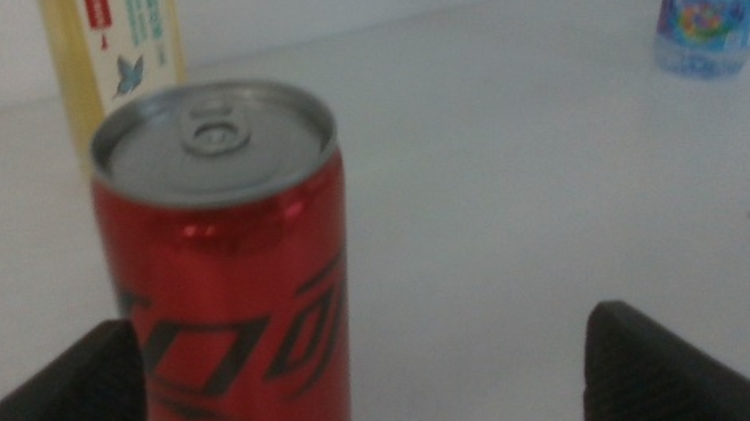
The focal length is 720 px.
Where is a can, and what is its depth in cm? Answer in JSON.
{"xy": [233, 290], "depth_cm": 15.3}
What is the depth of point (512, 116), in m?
0.479
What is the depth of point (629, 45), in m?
0.574
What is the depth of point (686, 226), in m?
0.372
